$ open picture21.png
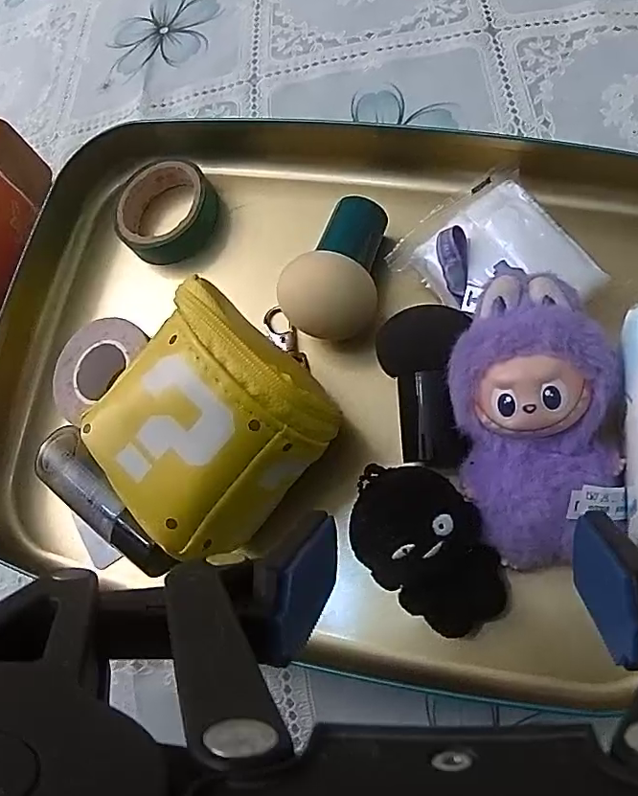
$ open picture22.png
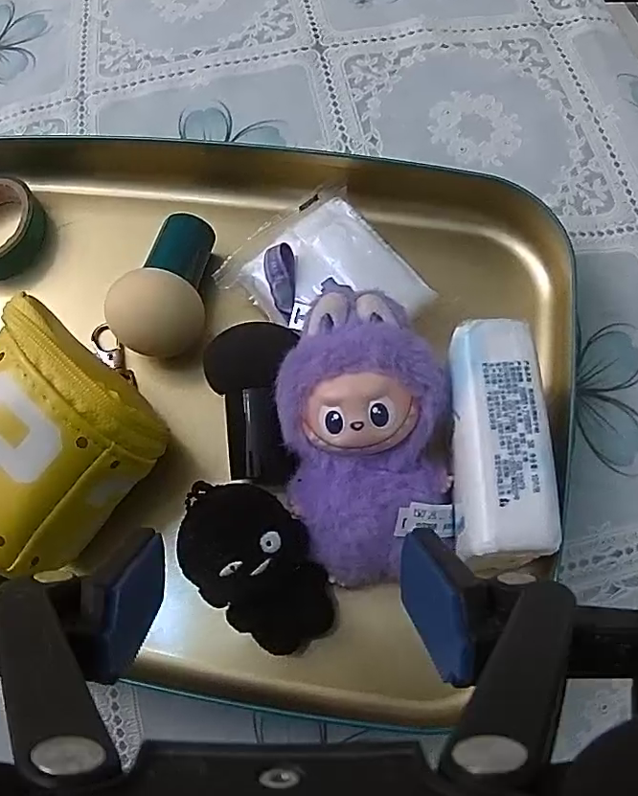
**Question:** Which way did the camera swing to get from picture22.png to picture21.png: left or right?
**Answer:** Left

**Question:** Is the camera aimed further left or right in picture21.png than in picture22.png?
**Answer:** Left

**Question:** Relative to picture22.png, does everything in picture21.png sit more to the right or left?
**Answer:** Right

